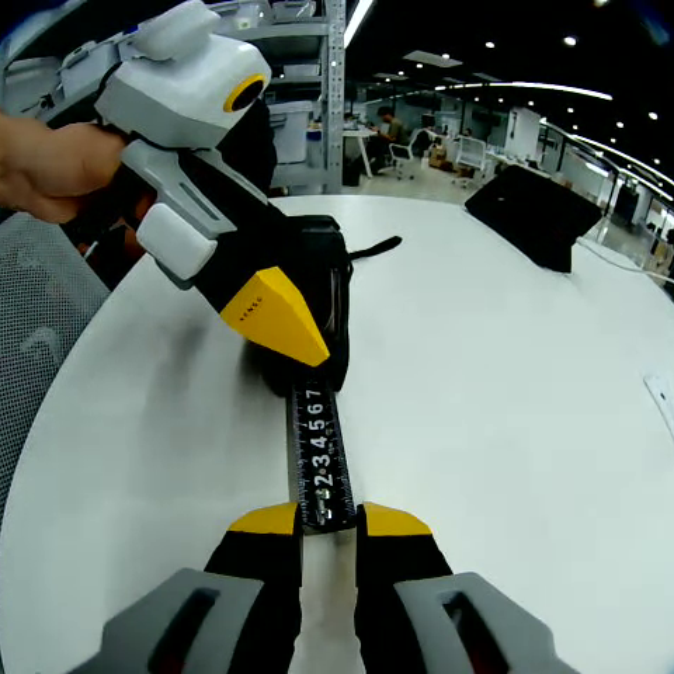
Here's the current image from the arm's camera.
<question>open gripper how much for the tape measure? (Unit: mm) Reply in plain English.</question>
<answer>It measures about 21 mm.</answer>
